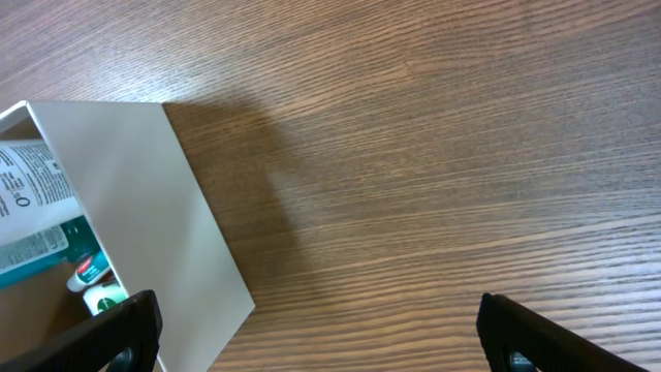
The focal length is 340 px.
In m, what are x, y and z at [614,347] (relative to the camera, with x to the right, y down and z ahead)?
(0.198, 0.112, 0.229)

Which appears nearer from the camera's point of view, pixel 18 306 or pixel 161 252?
pixel 161 252

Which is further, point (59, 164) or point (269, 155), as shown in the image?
point (269, 155)

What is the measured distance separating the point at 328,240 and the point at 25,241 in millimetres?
216

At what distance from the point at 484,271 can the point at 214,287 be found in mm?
196

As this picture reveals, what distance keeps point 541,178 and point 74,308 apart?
40.7 centimetres

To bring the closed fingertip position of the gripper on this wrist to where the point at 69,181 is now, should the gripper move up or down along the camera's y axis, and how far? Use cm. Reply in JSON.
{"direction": "up", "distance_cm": 3.7}

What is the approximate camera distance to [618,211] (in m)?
0.211

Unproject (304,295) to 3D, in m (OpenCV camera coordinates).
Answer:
(-0.019, 0.090, 0.275)

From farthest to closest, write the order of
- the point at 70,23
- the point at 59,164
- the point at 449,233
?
the point at 70,23
the point at 449,233
the point at 59,164

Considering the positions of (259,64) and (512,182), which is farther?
(259,64)

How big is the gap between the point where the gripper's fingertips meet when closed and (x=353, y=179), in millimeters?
156

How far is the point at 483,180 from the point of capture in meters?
0.225

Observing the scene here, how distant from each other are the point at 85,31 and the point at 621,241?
0.421 m

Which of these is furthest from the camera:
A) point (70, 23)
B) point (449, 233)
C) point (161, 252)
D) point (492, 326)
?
point (70, 23)

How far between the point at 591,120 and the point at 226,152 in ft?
0.815

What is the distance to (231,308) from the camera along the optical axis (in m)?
0.256

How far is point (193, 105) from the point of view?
260mm

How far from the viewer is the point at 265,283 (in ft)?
0.921

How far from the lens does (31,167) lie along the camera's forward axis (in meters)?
0.184

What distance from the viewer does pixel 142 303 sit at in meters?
0.085

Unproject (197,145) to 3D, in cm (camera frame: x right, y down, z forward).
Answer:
(-10.3, -3.2, 26.7)

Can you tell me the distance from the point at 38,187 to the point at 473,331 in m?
0.298

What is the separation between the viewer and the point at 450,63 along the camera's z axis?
8.44 inches

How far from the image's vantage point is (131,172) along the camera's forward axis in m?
0.211

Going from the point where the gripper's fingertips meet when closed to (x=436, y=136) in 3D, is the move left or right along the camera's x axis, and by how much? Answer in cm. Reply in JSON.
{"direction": "right", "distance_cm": 7.4}

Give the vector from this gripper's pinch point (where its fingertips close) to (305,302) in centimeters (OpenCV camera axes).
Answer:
(-1.8, 6.2, 18.1)
